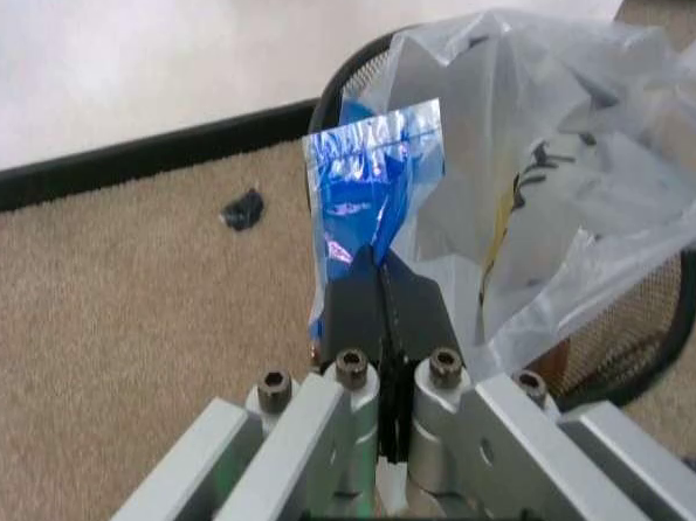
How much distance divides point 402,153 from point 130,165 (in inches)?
20.09

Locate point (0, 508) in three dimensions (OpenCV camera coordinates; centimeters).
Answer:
(-33.7, 18.1, 35.9)

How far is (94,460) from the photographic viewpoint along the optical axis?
38.6 centimetres

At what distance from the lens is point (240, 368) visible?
17.48 inches

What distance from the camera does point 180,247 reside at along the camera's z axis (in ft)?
1.662

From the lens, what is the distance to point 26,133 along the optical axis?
0.459 metres

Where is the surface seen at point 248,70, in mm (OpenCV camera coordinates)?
(-133, -189, 506)

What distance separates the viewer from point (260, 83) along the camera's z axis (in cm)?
52.4

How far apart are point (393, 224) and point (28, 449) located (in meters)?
0.457

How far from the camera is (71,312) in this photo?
0.456m

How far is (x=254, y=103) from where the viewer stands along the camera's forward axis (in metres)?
0.540

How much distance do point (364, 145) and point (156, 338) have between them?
0.403 metres

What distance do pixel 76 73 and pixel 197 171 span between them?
16.7 centimetres

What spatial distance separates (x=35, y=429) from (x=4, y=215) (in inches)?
9.81

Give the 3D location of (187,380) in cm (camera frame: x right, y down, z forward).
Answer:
(-18.5, 10.4, 43.2)

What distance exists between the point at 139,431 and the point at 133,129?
0.295 m

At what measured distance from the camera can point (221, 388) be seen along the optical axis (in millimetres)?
431

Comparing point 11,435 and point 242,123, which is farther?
point 242,123

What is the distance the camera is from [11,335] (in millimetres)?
437

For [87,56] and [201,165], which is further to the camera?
[201,165]
